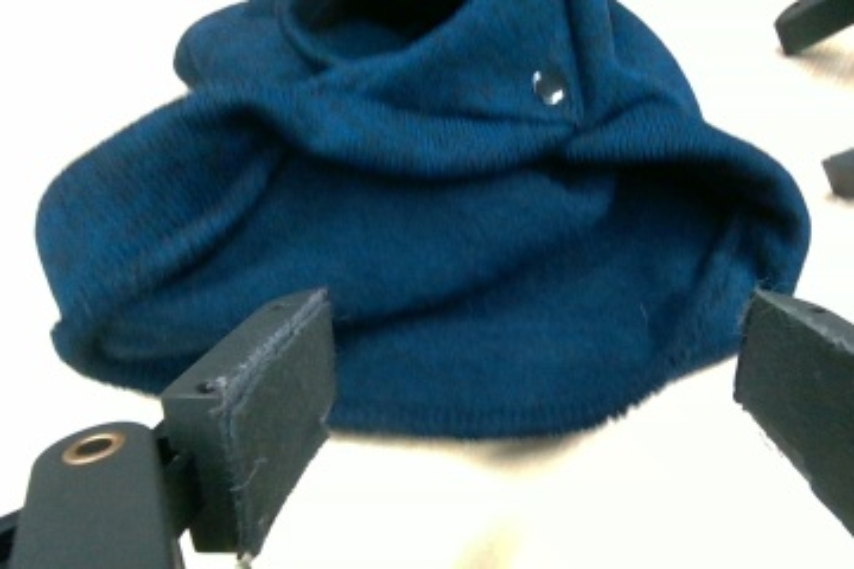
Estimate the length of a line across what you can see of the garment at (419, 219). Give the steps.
Actual size ~ 22.4 cm
Edges: (36, 219), (807, 219)
Apparent size = 807 - 36 = 771 px
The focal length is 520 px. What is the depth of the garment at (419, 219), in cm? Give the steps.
Depth = focal length * actual size / apparent size = 520 * 22.4 / 771 = 15.1 cm
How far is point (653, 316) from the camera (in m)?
0.159
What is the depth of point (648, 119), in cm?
15.4
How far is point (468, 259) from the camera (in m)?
0.150
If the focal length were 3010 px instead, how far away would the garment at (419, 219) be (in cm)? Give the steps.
Depth = focal length * actual size / apparent size = 3010 * 22.4 / 771 = 87.5 cm
